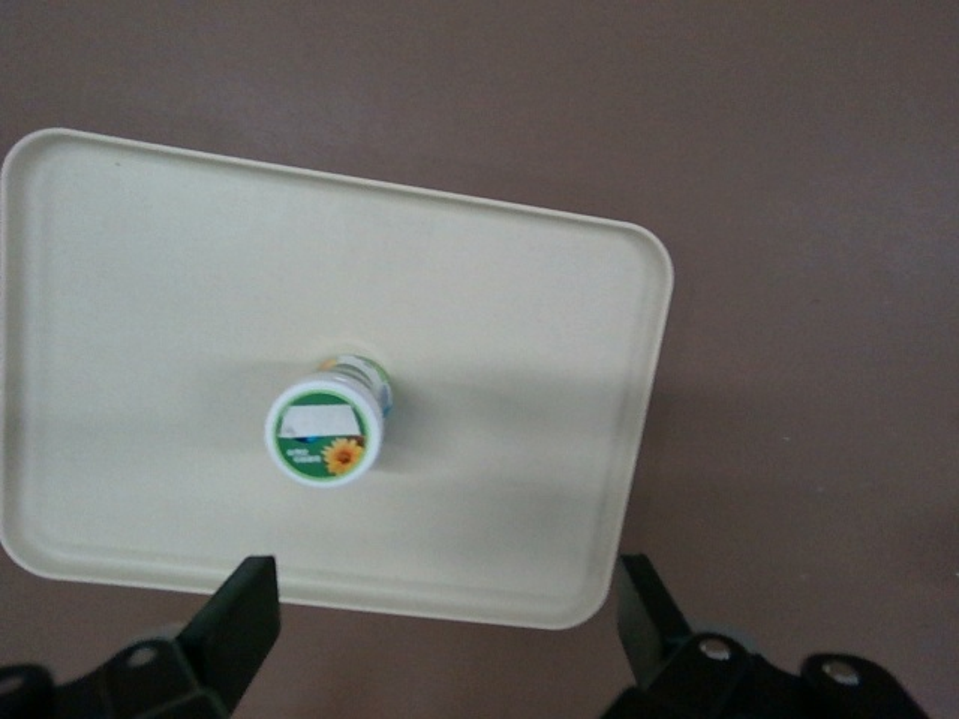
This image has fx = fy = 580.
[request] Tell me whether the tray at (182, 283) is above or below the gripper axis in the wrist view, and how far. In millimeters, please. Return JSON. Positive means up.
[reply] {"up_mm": 74}
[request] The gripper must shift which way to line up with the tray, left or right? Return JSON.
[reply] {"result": "left"}
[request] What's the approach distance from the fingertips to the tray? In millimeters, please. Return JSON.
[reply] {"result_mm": 196}
